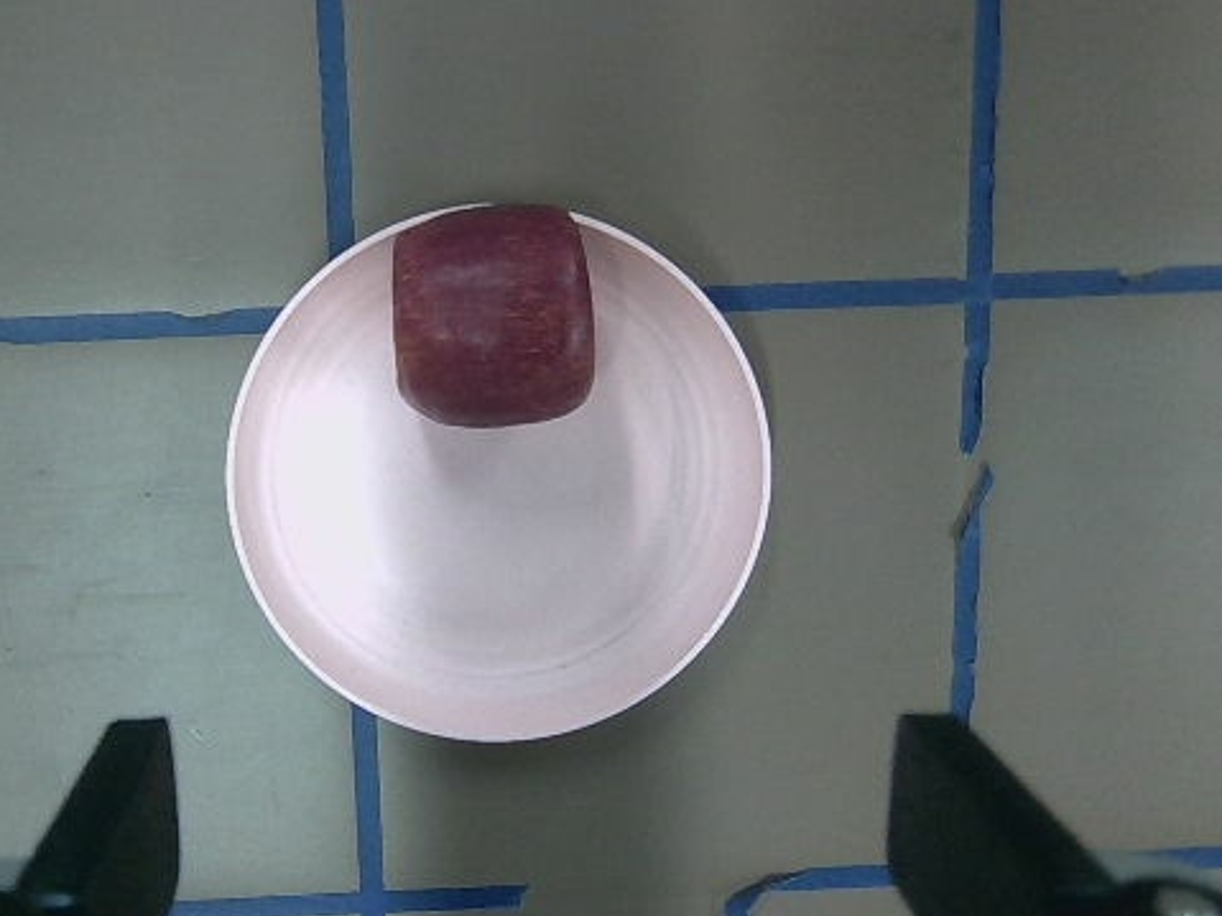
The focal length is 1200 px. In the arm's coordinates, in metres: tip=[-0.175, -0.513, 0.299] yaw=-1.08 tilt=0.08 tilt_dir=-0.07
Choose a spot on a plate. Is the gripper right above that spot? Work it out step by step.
Plate: pixel (488, 585)
Going straight down, the gripper lands at: (459, 455)
Offset right in the picture ~ 0.010 m
Offset up in the picture ~ -0.051 m
Picture right, in the arm's axes = (cos(yaw), sin(yaw)) = (cos(-1.08), sin(-1.08)) = (0.471, -0.882)
Picture up, in the arm's axes = (-sin(yaw), cos(yaw)) = (0.882, 0.471)
Move = offset right * picture right + offset up * picture up = 0.010 * (0.471, -0.882) + (-0.051) * (0.882, 0.471) = (-0.040, -0.033) m
New position = tip + move = (-0.175, -0.513) + (-0.040, -0.033) = (-0.215, -0.546) m
Distance to move = sqrt((-0.040)**2 + (-0.033)**2) = 0.052 m
Lined up (within 0.02 m)? 0.052 >= 0.02, so no
